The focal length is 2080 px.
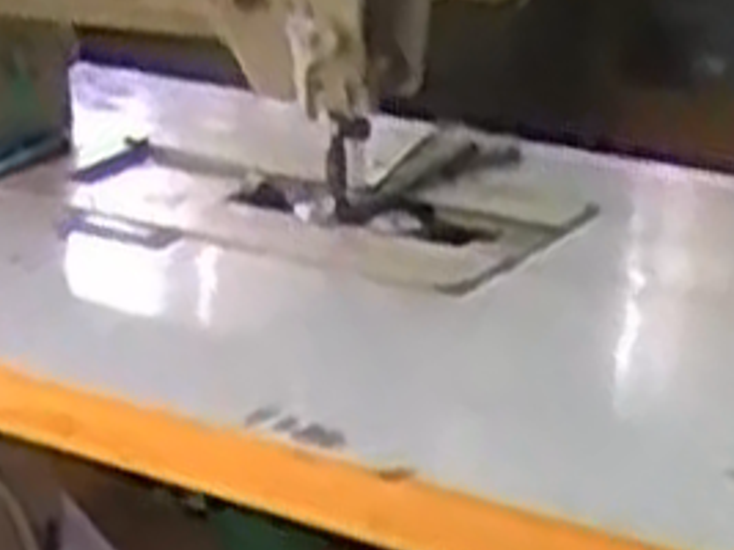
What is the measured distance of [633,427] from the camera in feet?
4.85

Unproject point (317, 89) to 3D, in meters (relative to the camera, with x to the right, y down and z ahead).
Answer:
(-0.028, -0.103, 1.166)

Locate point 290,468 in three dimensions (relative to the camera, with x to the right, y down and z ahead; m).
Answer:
(-0.035, 0.089, 0.958)

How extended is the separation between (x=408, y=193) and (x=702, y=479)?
14.27 inches

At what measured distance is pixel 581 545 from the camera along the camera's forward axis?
844 mm

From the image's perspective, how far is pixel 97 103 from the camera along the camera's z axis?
157.6 centimetres

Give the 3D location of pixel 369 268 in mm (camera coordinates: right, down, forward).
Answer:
(1, -4, 1188)

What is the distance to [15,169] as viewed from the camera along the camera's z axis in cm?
136.4

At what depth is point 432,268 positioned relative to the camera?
1.21 metres

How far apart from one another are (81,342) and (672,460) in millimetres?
502

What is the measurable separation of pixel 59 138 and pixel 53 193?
47 mm

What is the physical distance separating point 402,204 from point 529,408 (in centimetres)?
20.7

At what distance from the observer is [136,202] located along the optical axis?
4.550 ft

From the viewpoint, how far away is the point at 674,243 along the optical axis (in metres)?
1.40

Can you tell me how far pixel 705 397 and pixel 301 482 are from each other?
58.0cm

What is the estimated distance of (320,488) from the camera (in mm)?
950

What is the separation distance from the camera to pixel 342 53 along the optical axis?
117.7 centimetres
